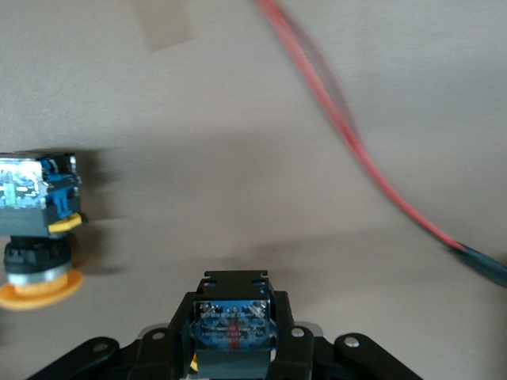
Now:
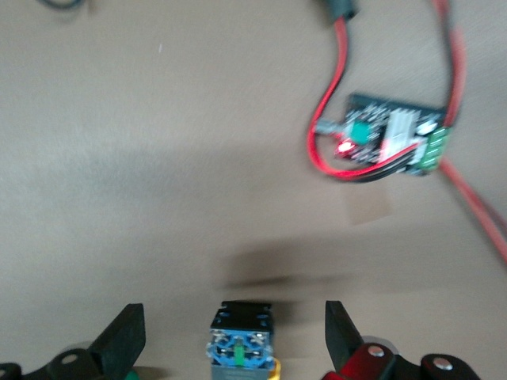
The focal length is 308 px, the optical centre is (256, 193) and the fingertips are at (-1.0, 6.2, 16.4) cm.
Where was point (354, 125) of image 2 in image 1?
out of view
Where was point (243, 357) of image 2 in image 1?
[15, 196]
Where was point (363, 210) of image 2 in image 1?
[161, 32]
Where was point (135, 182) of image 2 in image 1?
out of view
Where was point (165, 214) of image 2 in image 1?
out of view
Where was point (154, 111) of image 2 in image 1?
out of view
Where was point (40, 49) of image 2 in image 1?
out of view
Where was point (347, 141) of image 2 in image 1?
out of view
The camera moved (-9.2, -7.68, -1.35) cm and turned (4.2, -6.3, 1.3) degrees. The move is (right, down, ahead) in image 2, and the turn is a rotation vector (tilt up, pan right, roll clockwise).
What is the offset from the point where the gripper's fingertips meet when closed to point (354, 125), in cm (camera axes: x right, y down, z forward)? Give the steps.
Same point in image 1: out of view, so can't triangulate
Depth ≈ 15.3 cm
Right of the camera = (x − centre x) × depth / focal length = (354 − 256) × 15.3 / 308 = 4.9 cm
Down from the camera = (y − centre y) × depth / focal length = (125 − 193) × 15.3 / 308 = -3.4 cm
Offset = (right, down, depth) − fingertips = (4.9, -3.4, 15.3) − (-1.0, 6.2, 16.4) = (5.9, -9.6, -1.1) cm
Is that point where the fingertips would close? no
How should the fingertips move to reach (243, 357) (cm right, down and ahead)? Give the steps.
Same point in image 1: (15, 196)
Lens distortion: small
Without the rotation = (15, 196) rotated by (-4.2, 6.3, -1.3) degrees = (65, 222)
Parallax in x = 65 − 243 = -178 px
Pixels from centre = 65 − 256 = -191 px
Depth = (focal length × move right − pixels from centre × move ahead) / parallax = (308 × (-9.2) − (-191) × (-1.35)) / (-178) = (-2833.6 − 257.85) / (-178) = -3091.45 / (-178) = 17.4 cm
Right of the camera = (x − centre x) × depth / focal length = (243 − 256) × 17.4 / 308 = -0.7 cm
Down from the camera = (y − centre y) × depth / focal length = (357 − 193) × 17.4 / 308 = 9.3 cm
Offset = (right, down, depth) − fingertips = (-0.7, 9.3, 17.4) − (-1.0, 6.2, 16.4) = (0.3, 3.1, 1.0) cm
Is that point where the fingertips would close? no
